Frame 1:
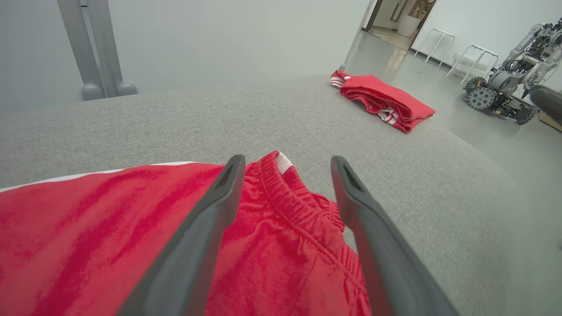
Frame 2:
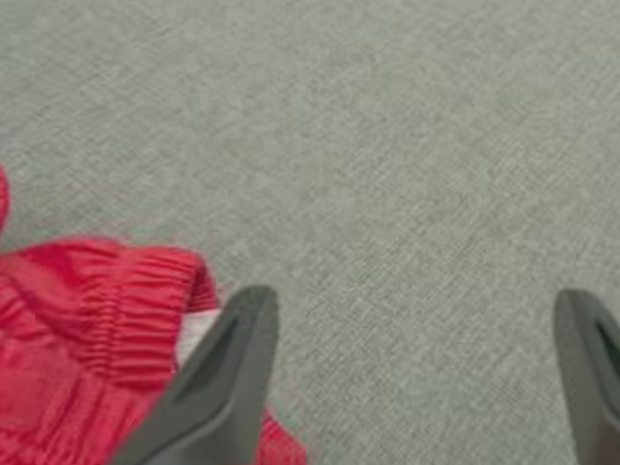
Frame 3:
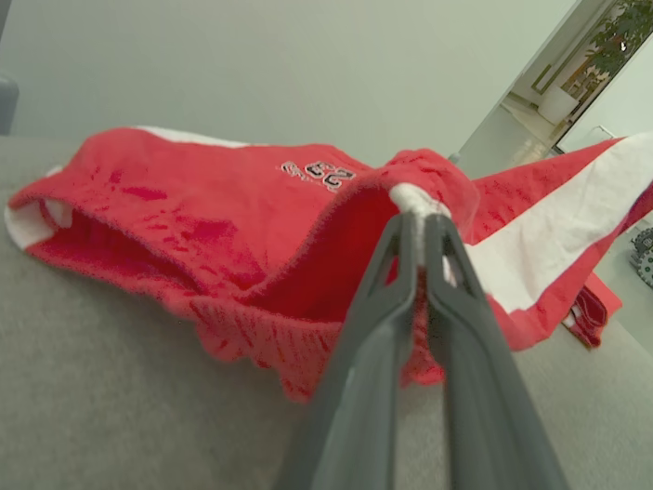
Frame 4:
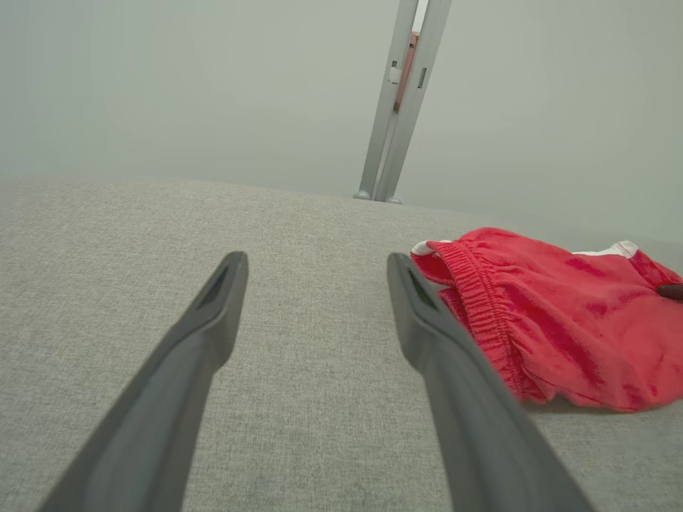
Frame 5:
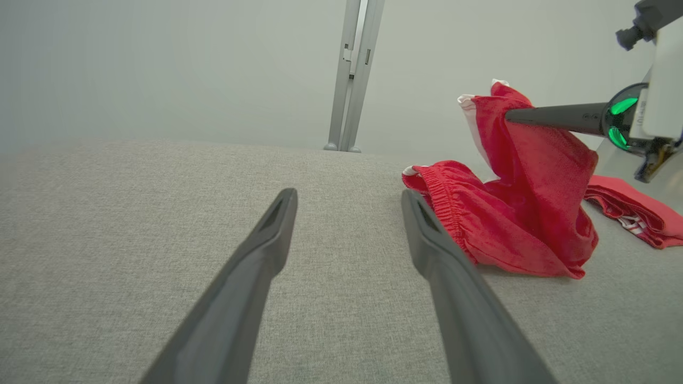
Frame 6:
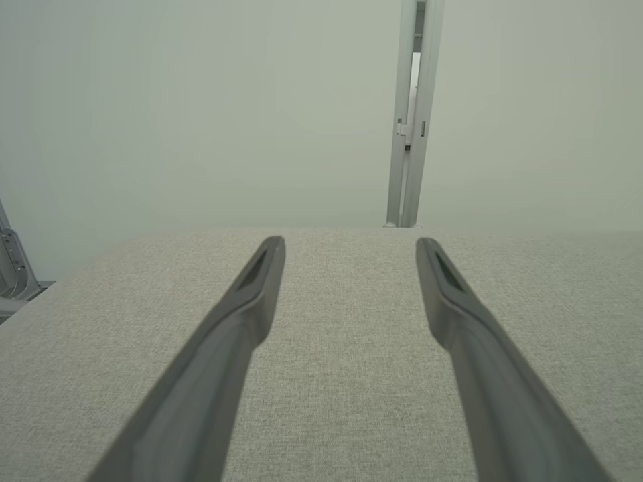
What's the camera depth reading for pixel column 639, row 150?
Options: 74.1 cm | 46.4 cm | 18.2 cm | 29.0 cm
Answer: 74.1 cm
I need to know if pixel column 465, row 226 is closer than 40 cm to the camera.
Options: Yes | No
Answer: No
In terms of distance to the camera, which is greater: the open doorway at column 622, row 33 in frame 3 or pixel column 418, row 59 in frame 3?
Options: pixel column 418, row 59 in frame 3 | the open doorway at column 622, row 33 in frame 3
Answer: the open doorway at column 622, row 33 in frame 3
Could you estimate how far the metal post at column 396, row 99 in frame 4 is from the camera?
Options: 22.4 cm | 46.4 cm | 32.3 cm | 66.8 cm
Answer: 66.8 cm
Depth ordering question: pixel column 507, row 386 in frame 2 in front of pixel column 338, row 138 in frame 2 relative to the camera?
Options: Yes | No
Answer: Yes
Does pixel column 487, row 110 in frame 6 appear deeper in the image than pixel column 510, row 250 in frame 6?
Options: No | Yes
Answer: Yes
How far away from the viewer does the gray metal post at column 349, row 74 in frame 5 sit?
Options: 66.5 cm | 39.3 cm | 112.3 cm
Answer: 66.5 cm
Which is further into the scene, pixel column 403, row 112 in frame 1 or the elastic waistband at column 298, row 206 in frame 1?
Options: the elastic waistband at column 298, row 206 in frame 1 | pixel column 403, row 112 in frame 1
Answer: pixel column 403, row 112 in frame 1
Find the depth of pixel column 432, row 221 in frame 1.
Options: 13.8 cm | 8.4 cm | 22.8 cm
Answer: 22.8 cm
